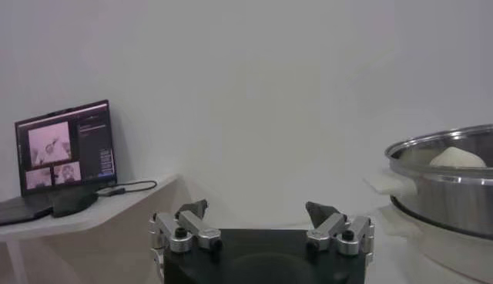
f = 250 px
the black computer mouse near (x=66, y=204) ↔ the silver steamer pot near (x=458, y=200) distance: 25 inches
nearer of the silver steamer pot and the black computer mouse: the silver steamer pot
